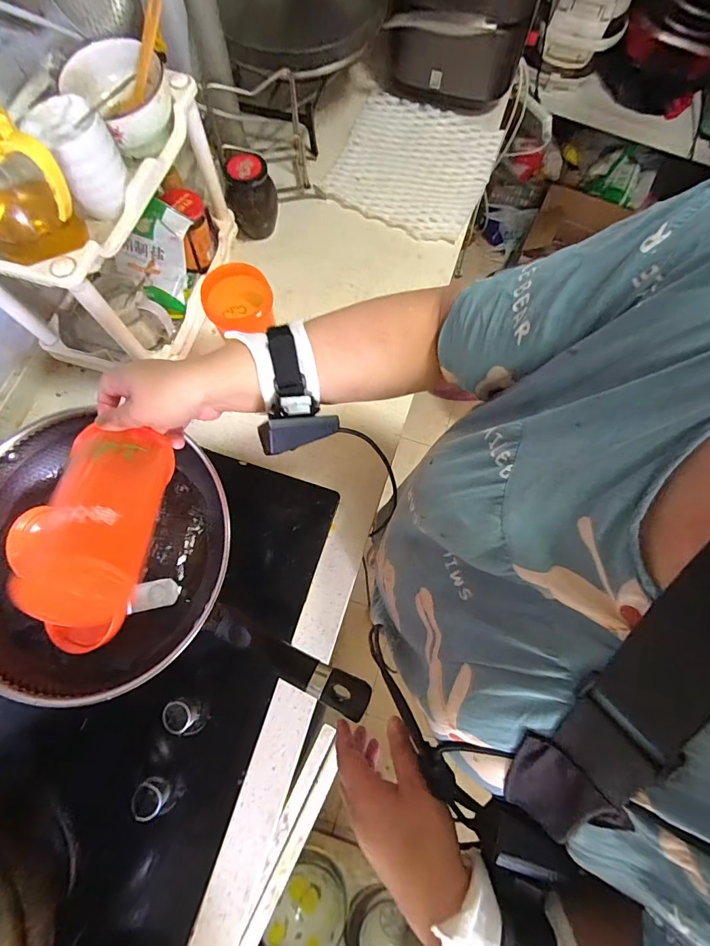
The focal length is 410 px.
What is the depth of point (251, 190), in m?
0.689
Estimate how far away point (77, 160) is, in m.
0.429
